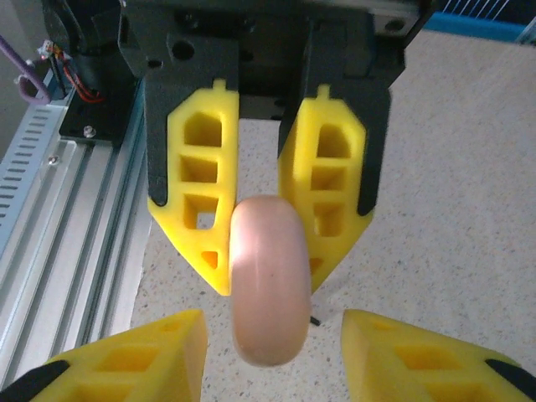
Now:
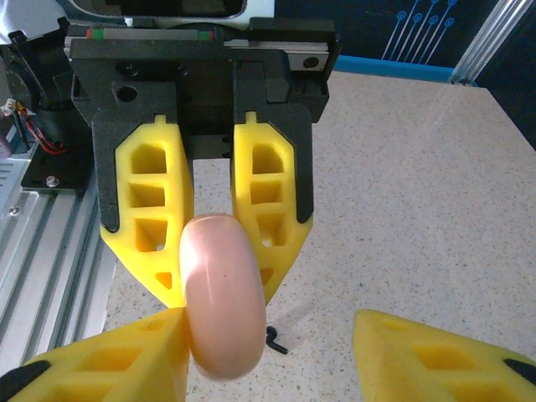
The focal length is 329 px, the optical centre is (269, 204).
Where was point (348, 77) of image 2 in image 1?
hidden
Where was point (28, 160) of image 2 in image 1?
[66, 107]
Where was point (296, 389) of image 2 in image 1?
[325, 360]
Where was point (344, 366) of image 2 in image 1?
hidden
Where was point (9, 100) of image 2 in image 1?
[46, 41]
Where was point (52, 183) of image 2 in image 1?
[89, 134]
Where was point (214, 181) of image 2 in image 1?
[253, 141]
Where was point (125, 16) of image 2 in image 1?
out of view
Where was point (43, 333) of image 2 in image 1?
[82, 284]
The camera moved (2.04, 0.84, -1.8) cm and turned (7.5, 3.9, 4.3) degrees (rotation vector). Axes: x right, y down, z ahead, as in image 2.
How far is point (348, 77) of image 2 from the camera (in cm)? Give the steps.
In image 1: hidden, so can't triangulate
Depth by eye ~ 66.2 cm
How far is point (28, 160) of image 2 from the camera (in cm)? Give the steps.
In image 1: (66, 107)
Lens distortion: small
With the camera's turn undone = (66, 107) rotated by (-7.5, -3.9, -4.3) degrees = (34, 165)
Disparity in x = 34 - 28 = 6 px, too small to triangulate
Depth by eye ~ 41.3 cm
